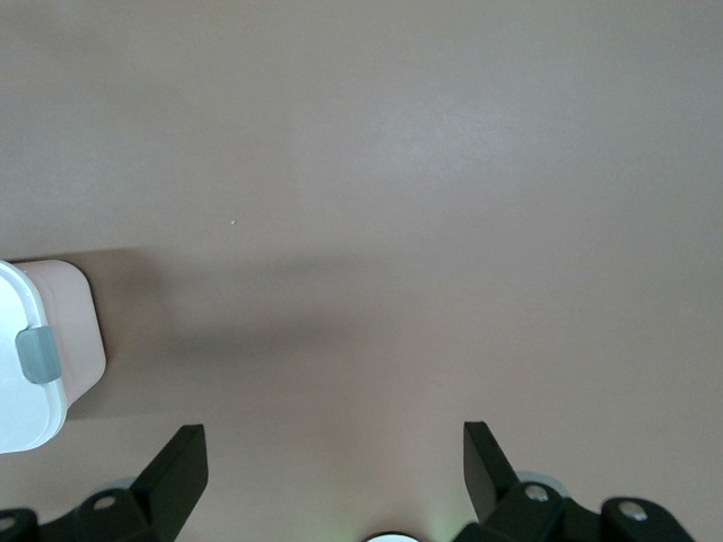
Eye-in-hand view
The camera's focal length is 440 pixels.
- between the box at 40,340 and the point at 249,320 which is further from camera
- The point at 249,320
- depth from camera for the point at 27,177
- About 0.608m
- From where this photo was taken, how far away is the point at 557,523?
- About 0.095m
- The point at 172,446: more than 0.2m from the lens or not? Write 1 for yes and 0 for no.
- 0
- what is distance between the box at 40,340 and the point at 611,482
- About 0.821m
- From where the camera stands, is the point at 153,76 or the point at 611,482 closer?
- The point at 153,76
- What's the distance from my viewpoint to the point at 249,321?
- About 0.642m
